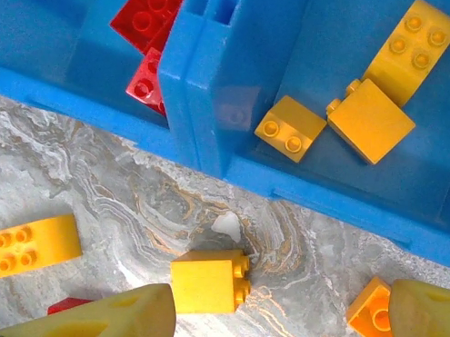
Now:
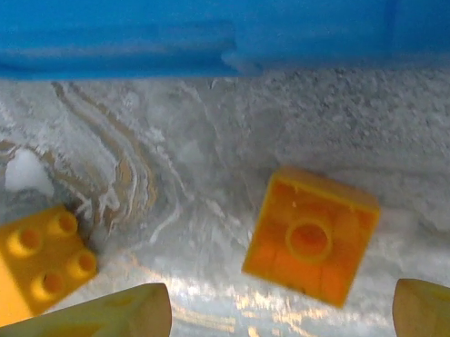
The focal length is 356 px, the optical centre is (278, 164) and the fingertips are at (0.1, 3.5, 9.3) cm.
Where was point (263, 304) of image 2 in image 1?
out of view
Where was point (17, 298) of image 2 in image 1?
[230, 300]
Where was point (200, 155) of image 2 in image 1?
[331, 253]
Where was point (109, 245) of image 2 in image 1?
[259, 281]
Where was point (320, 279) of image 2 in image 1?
out of view
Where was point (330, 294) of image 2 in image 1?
out of view
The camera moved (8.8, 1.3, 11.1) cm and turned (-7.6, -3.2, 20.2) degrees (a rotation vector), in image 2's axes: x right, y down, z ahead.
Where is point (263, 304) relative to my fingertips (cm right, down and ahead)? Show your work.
Match in image 1: out of view, so can't triangulate
Depth ≈ 13.0 cm
Right of the camera = (x − centre x) × depth / focal length = (263 − 278) × 13.0 / 356 = -0.5 cm
Down from the camera = (y − centre y) × depth / focal length = (304 − 164) × 13.0 / 356 = 5.1 cm
From the fingertips = (right, down, depth) − fingertips = (-0.5, 5.1, 13.0) − (0.1, 3.5, 9.3) = (-0.6, 1.6, 3.7) cm
Between the fingers? no
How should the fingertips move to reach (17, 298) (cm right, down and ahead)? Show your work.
Match in image 1: (230, 300)
Lens distortion: small
With the camera's turn undone = (230, 300) rotated by (7.6, 3.2, -20.2) degrees = (291, 253)
Parallax in x = 291 − 17 = 274 px
Pixels from centre = 291 − 278 = 13 px
Depth = (focal length × move right − pixels from centre × move ahead) / parallax = (356 × 8.8 − 13 × 11.1) / 274 = (3132.8 − 144.3) / 274 = 2988.5 / 274 = 10.9 cm
Right of the camera = (x − centre x) × depth / focal length = (17 − 278) × 10.9 / 356 = -8.0 cm
Down from the camera = (y − centre y) × depth / focal length = (298 − 164) × 10.9 / 356 = 4.1 cm
From the fingertips = (right, down, depth) − fingertips = (-8.0, 4.1, 10.9) − (0.1, 3.5, 9.3) = (-8.1, 0.6, 1.6) cm
Between the fingers? no
